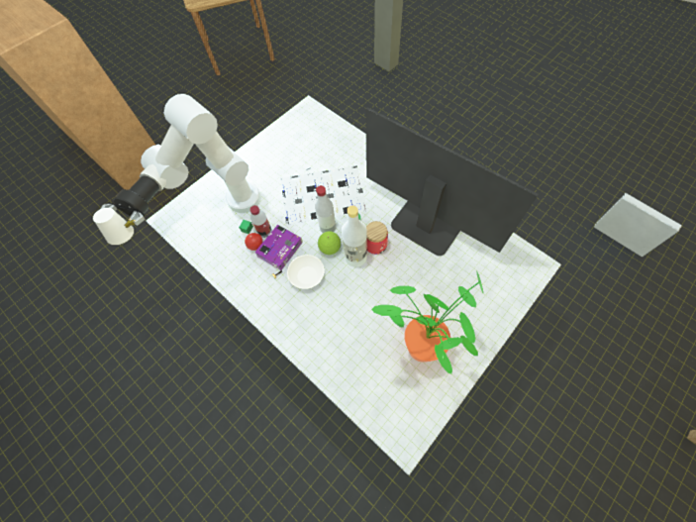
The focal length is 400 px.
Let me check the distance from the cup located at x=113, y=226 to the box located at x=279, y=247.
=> 0.48 metres
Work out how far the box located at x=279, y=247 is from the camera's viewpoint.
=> 1.36 metres
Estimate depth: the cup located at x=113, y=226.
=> 1.10 metres
